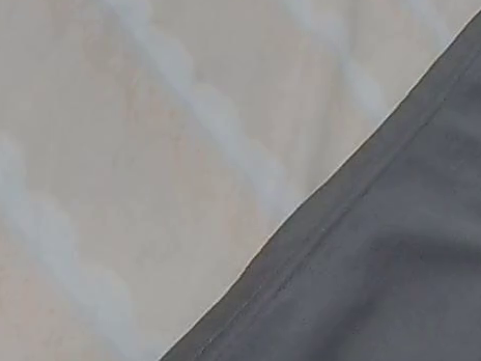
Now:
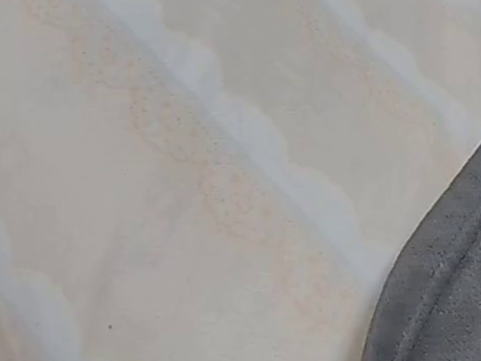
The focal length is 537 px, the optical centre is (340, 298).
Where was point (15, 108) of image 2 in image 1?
out of view
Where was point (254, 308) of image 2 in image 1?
out of view
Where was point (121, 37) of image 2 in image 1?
out of view
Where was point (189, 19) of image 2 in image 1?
[3, 108]
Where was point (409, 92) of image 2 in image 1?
[221, 160]
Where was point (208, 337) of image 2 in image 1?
out of view
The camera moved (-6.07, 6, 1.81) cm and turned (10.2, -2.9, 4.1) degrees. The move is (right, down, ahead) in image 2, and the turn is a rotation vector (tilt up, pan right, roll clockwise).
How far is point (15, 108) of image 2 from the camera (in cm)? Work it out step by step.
In image 1: out of view, so can't triangulate
Estimated depth: about 12.3 cm
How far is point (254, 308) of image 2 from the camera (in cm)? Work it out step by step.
In image 1: out of view, so can't triangulate
Estimated depth: about 12.5 cm
